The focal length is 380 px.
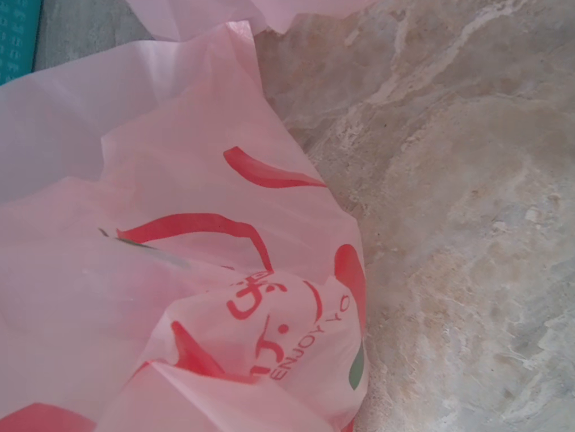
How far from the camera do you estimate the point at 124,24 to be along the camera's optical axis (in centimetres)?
36.9

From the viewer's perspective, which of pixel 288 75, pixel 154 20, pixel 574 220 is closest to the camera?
pixel 574 220

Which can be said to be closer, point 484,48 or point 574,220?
point 574,220

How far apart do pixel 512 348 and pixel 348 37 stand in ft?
0.655

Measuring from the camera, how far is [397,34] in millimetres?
230

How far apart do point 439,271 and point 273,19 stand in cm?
16.9

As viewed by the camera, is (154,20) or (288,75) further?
(288,75)

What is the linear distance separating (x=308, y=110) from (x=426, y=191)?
3.79 inches

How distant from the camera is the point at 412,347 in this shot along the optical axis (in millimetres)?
212

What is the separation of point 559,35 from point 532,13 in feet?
0.061

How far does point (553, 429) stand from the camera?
0.168m

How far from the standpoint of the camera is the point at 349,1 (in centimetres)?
23.3

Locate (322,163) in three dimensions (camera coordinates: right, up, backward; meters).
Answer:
(0.025, 0.031, -0.253)

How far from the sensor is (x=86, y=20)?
1.304ft

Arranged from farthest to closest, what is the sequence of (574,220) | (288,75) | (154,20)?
(288,75) > (154,20) > (574,220)

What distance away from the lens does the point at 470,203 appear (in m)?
0.199

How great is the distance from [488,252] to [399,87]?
4.14 inches

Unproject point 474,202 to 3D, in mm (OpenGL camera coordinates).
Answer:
(104, 7, -198)

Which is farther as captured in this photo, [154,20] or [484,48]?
[154,20]

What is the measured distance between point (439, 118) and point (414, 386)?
0.147m

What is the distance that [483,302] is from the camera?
0.192 metres

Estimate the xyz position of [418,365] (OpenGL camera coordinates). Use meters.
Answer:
(0.077, -0.082, -0.210)

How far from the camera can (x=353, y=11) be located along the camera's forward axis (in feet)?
0.797
